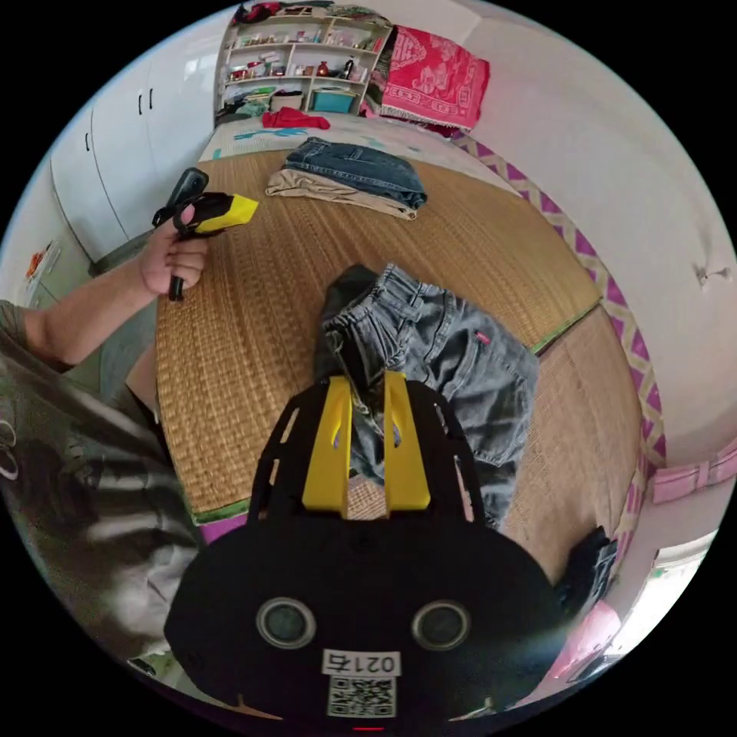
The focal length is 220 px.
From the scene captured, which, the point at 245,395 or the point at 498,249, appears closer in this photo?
the point at 245,395

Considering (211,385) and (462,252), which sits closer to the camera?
(211,385)

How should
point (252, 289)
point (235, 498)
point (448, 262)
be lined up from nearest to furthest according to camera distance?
point (235, 498) → point (252, 289) → point (448, 262)

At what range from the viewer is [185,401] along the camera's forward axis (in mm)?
267

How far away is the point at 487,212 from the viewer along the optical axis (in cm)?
73.9

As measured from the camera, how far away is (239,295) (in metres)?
0.34

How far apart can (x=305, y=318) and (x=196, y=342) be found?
7.72 inches

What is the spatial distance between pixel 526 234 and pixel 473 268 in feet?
2.35

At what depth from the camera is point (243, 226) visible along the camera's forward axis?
386 millimetres

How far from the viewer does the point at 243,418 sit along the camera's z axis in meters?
0.29

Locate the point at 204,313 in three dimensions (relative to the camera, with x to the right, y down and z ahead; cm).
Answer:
(-30.1, -11.1, 31.2)

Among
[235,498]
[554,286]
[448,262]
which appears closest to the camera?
[235,498]

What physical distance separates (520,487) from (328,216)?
2.460ft

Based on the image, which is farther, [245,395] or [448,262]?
[448,262]

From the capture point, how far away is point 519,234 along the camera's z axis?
766 mm

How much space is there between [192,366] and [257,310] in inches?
5.80

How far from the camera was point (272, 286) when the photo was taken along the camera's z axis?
358mm

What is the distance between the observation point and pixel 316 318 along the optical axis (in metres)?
0.36

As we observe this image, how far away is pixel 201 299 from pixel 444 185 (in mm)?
1043

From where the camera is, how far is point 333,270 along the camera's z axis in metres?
0.40

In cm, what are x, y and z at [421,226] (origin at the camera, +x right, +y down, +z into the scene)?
(14.0, -42.6, 52.8)

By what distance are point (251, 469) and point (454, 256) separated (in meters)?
0.65

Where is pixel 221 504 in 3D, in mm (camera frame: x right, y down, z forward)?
(-220, 187, 238)
